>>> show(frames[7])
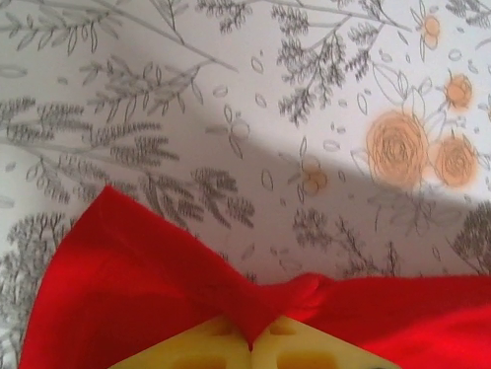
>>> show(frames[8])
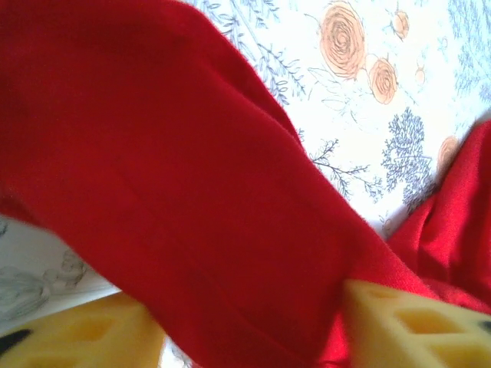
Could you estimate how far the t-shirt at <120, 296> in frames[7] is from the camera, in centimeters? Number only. 13.5
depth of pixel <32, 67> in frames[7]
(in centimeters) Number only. 13.3
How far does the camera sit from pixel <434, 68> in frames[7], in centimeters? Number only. 20.5
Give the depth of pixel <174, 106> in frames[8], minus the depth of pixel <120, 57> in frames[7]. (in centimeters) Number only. -4.9
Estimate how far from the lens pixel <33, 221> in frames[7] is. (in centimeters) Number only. 13.2
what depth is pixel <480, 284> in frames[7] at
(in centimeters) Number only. 20.9
